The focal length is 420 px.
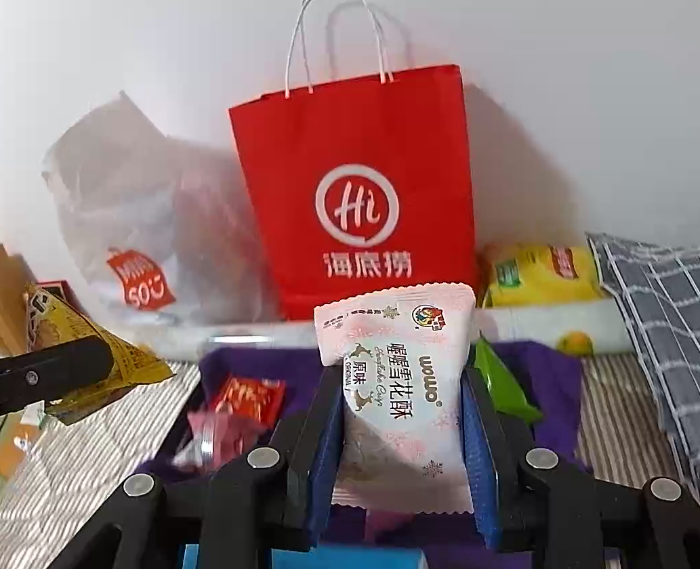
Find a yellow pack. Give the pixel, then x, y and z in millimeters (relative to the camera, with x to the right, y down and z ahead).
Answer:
(544, 274), at (217, -11, 431)

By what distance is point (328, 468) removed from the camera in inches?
3.48

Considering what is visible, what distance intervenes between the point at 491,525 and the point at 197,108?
0.548m

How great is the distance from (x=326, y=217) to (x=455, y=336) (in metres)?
0.314

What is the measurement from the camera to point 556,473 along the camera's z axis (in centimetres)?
6.8

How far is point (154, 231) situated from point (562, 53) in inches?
19.21

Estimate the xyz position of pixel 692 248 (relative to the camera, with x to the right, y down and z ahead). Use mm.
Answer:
(409, -42, 377)

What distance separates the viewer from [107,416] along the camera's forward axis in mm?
421

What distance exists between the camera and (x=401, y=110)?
0.335 meters

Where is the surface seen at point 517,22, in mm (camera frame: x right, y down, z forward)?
(170, -281, 355)

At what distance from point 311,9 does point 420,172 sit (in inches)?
9.26

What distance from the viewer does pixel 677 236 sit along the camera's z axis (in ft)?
1.427

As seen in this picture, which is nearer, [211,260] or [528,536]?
[528,536]

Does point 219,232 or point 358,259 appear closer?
point 358,259

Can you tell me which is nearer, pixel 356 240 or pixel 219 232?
pixel 356 240

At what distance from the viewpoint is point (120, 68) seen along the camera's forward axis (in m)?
0.468

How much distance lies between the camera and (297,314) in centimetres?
49.5

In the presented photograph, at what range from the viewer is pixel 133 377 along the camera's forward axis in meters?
0.163
